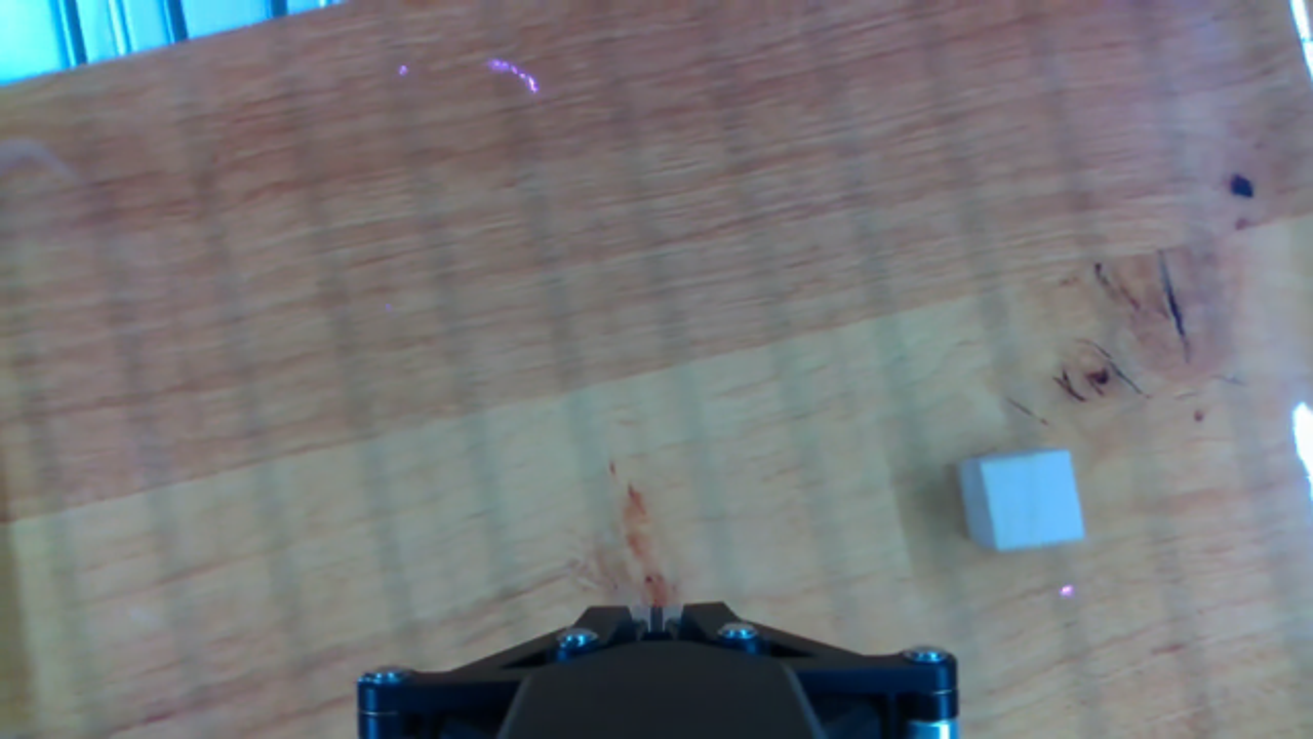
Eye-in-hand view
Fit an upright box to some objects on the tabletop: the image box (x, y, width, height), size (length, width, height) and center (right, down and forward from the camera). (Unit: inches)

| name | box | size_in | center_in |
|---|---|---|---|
| white cube | [958, 450, 127, 100] | [1.3, 1.2, 1.2] | [4.9, 1.7, 12.7] |

